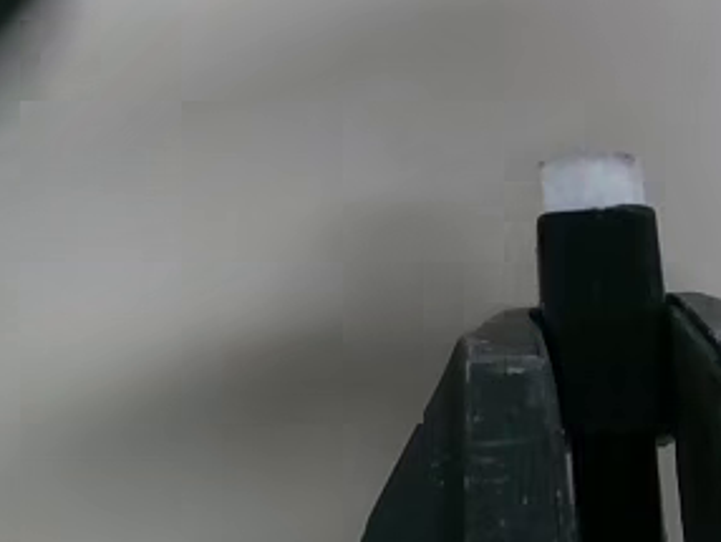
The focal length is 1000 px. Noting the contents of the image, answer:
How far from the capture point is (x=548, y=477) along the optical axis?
68mm

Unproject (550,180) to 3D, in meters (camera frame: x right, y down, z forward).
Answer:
(0.020, -0.010, 0.103)

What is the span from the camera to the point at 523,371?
80mm

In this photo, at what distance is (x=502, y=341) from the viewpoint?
0.088 meters

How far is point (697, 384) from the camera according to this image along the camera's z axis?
0.264ft

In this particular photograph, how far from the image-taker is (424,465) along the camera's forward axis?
7.4 cm

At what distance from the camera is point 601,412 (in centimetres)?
9.0

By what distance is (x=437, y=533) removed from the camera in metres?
0.068

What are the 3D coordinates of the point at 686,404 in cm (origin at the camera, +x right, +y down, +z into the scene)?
(2.8, 1.2, 8.4)

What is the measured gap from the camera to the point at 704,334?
0.084 meters

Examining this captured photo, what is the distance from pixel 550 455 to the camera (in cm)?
7.0
